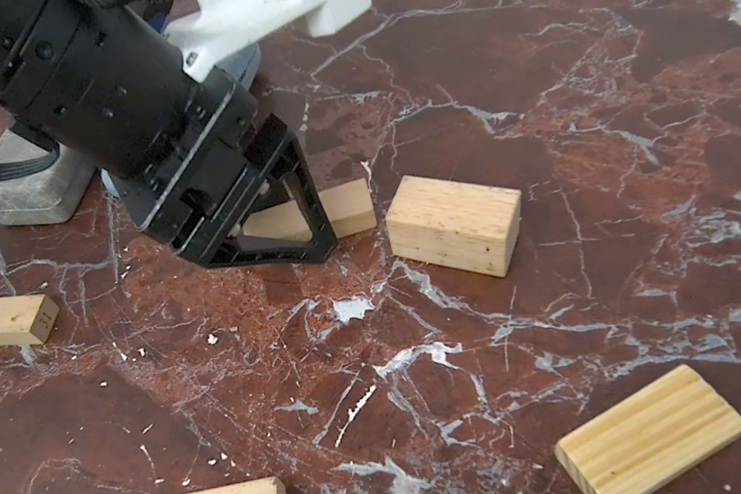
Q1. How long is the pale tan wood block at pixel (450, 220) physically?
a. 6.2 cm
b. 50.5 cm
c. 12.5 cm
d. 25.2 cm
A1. a.

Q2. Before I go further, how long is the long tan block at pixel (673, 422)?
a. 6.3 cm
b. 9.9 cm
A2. a.

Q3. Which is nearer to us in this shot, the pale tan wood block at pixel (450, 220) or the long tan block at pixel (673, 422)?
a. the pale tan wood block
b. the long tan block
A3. b.

